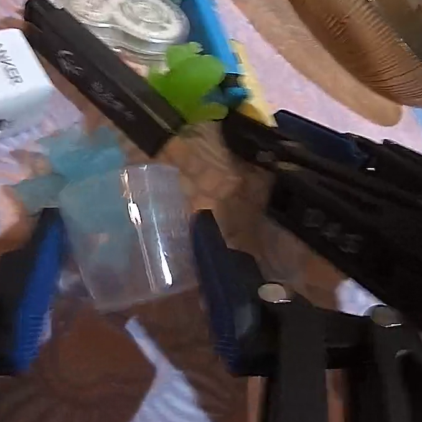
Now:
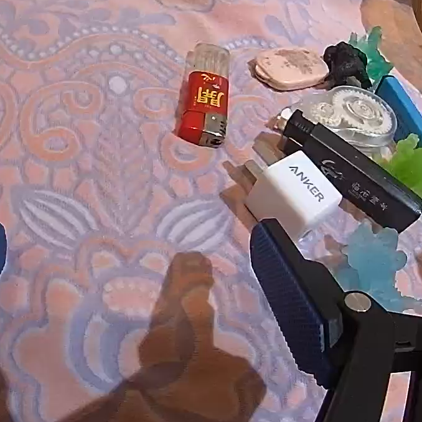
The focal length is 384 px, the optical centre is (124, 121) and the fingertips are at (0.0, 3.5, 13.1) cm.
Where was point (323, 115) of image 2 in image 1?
[86, 7]
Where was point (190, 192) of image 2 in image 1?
out of view
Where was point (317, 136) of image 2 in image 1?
[54, 21]
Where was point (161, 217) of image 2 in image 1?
out of view
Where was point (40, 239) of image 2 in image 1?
out of view
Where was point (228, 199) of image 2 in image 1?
out of view
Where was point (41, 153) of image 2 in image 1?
out of view
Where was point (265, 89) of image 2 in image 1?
out of view
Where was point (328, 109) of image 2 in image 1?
[95, 3]
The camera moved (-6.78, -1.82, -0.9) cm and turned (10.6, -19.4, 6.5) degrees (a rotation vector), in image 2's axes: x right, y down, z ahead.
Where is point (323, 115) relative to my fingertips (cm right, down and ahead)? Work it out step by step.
Match in image 1: (86, 7)
Lens distortion: too large to triangulate
Estimated depth ≈ 18.4 cm
Right of the camera ≈ 10.6 cm
Down from the camera ≈ -0.3 cm
Offset = (right, down, depth) − fingertips = (10.6, -0.3, 18.4) − (0.0, 3.5, 13.1) = (10.6, -3.8, 5.3) cm
Is that point where the fingertips would close? no
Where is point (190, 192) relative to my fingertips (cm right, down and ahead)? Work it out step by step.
Match in image 1: out of view, so can't triangulate
Estimated depth ≈ 15.9 cm
Right of the camera = (x − centre x) × depth / focal length = (190 − 124) × 15.9 / 384 = 2.7 cm
Down from the camera = (y − centre y) × depth / focal length = (192 − 121) × 15.9 / 384 = 2.9 cm
Offset = (right, down, depth) − fingertips = (2.7, 2.9, 15.9) − (0.0, 3.5, 13.1) = (2.7, -0.6, 2.8) cm
Is that point where the fingertips would close? no
